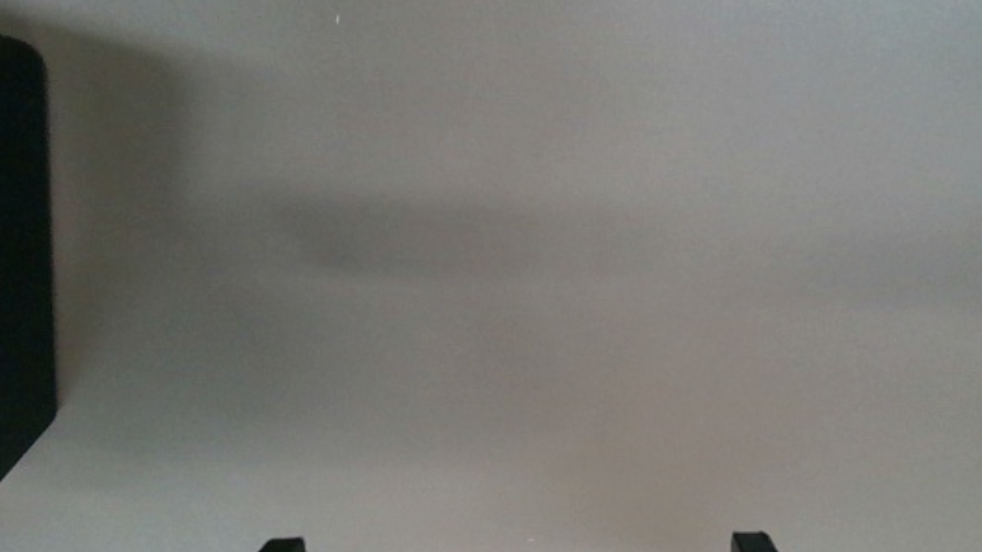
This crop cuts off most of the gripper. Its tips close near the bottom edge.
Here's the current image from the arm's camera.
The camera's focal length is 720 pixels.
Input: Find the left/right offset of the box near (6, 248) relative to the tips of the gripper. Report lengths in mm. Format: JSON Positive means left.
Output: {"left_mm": 244}
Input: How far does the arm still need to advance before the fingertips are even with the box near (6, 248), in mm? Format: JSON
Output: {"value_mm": 172}
